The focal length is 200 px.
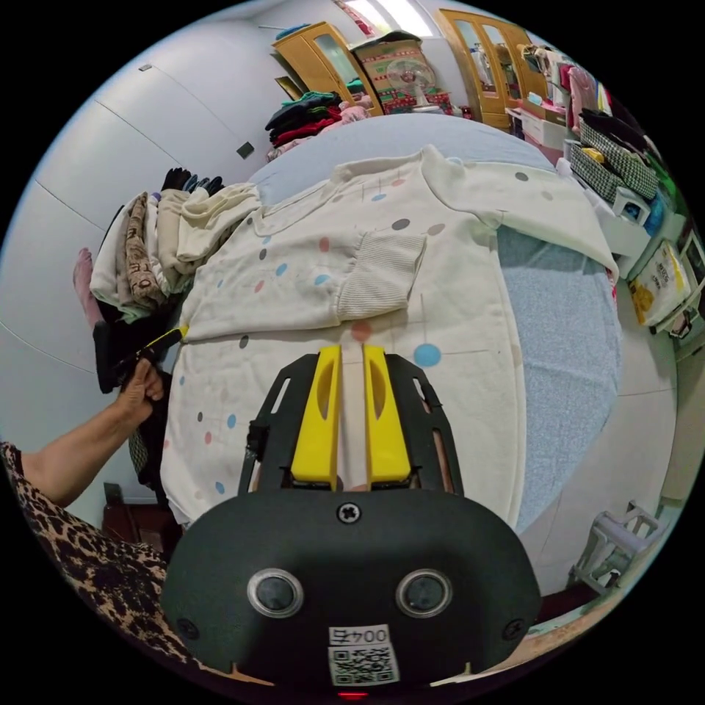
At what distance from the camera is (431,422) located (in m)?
0.076

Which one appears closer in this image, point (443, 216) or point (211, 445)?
point (443, 216)

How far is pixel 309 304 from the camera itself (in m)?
0.189

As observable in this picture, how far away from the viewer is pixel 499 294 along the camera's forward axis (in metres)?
0.128

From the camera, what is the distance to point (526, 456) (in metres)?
0.099

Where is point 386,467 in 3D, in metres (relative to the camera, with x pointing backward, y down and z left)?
(-0.062, 0.036, -0.011)

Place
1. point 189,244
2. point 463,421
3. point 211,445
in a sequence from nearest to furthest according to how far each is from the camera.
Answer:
1. point 463,421
2. point 211,445
3. point 189,244

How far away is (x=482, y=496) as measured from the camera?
0.320 feet

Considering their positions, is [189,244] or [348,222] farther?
[189,244]

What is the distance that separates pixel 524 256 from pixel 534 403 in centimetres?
12.8

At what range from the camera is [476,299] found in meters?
0.133

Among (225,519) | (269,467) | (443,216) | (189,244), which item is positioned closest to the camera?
(225,519)

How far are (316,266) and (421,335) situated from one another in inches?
5.50

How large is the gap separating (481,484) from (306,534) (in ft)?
0.381

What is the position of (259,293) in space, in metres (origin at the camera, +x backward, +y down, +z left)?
(-0.242, -0.086, 0.121)

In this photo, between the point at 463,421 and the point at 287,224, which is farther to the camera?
the point at 287,224

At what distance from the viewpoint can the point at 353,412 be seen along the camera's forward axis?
151 mm

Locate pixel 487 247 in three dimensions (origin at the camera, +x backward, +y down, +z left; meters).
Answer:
(-0.138, -0.097, -0.115)

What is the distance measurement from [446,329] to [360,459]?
0.112 meters

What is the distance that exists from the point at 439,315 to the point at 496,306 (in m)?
0.044

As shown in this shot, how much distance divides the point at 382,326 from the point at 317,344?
61 mm

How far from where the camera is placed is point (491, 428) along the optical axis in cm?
10.8

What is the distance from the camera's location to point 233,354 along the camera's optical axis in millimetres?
239
